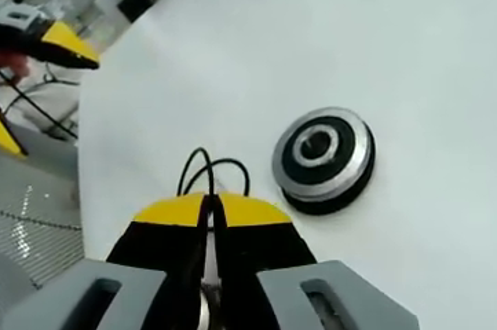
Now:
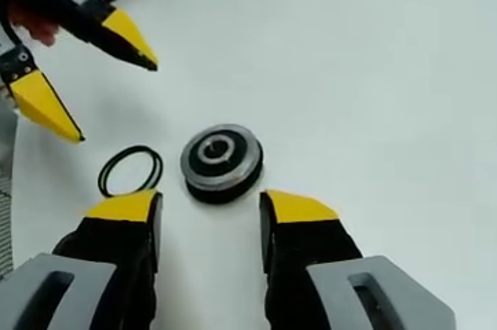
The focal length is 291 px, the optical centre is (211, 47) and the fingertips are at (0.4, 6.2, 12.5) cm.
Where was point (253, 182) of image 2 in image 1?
[368, 179]
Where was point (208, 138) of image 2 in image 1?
[302, 131]
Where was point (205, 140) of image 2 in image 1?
[300, 136]
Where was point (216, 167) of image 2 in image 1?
[321, 169]
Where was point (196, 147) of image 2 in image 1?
[289, 147]
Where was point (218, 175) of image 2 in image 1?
[325, 180]
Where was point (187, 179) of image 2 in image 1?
[285, 189]
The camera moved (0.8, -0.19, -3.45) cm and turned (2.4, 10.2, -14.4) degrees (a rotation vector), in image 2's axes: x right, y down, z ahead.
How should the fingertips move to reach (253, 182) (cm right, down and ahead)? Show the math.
Same point in image 1: (368, 179)
Lens distortion: too large to triangulate
Depth by eye ≈ 13.3 cm
Right of the camera ≈ 2.1 cm
Down from the camera ≈ 6.8 cm
From the fingertips = (right, down, depth) − fingertips = (2.1, 6.8, 13.3) − (0.4, 6.2, 12.5) = (1.7, 0.6, 0.8) cm
Would the fingertips close on that exact spot? maybe
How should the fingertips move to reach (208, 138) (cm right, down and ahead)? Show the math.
Same point in image 1: (302, 131)
Lens distortion: too large to triangulate
Depth by eye ≈ 15.2 cm
Right of the camera ≈ -0.2 cm
Down from the camera ≈ 4.9 cm
From the fingertips = (right, down, depth) − fingertips = (-0.2, 4.9, 15.2) − (0.4, 6.2, 12.5) = (-0.6, -1.3, 2.7) cm
Would the fingertips close on that exact spot? no
